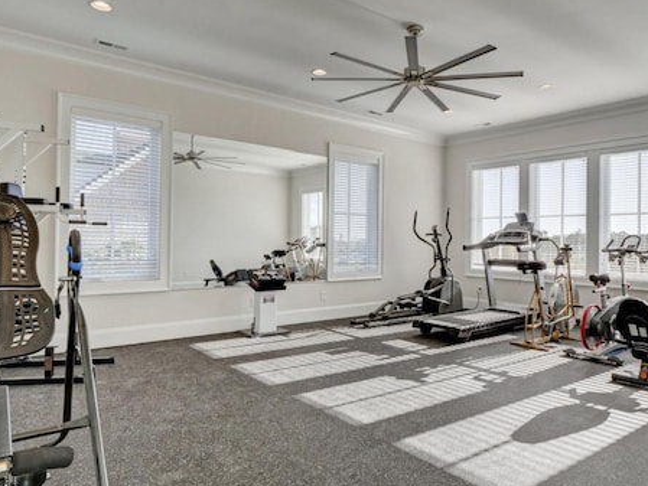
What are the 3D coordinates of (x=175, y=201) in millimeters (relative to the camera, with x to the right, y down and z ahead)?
(-1812, -522, 5867)

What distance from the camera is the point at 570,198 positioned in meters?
6.81

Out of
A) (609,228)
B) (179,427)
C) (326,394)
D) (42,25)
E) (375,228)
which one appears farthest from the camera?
(375,228)

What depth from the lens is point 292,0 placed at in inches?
148

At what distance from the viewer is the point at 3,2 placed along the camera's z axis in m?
4.06

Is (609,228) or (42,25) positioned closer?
(42,25)

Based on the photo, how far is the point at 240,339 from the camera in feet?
18.6

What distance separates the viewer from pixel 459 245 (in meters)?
8.42

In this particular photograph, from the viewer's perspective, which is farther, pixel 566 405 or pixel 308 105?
pixel 308 105

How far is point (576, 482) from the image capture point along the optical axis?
2272 millimetres

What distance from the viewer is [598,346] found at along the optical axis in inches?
199

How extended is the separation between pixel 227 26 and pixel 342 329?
12.8 ft

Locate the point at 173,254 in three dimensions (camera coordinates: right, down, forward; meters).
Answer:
(-1.80, 0.13, 5.80)

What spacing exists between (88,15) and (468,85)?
4.12 m

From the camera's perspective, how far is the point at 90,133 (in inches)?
206

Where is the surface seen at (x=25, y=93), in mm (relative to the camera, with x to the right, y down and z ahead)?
(-2971, -1509, 4855)

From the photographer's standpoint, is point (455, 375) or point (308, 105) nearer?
point (455, 375)

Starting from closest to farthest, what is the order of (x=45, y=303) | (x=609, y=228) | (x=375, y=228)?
(x=45, y=303) → (x=609, y=228) → (x=375, y=228)

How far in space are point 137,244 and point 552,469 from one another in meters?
4.70

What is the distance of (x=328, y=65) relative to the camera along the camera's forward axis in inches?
204

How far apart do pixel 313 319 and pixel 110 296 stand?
9.11 ft

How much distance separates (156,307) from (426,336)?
3.29m

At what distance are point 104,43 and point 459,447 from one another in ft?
16.2
